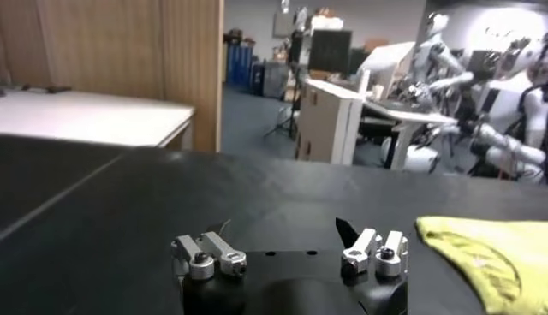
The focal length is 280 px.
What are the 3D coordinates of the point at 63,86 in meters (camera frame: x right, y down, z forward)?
(-0.881, -0.298, 1.164)

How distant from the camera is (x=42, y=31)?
1.068 meters

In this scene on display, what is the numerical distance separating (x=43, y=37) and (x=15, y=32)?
8.2 cm

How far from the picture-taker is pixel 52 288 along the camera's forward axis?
0.277 meters

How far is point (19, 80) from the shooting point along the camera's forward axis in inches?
43.52

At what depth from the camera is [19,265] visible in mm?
294

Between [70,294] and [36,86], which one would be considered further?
[36,86]

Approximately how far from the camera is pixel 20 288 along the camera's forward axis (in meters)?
0.269

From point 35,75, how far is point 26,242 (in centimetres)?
111.4

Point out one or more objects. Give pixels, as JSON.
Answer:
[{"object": "shirt", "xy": [492, 258]}]

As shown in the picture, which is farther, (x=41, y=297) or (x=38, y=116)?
(x=38, y=116)

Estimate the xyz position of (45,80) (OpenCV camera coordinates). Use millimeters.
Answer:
(-930, -318, 1131)

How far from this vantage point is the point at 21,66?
1092 millimetres

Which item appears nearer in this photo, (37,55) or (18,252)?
(18,252)

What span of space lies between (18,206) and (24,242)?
0.091 metres

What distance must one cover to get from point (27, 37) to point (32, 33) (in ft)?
0.069

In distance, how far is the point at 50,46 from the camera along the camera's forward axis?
109.4cm

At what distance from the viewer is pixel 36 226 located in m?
0.357
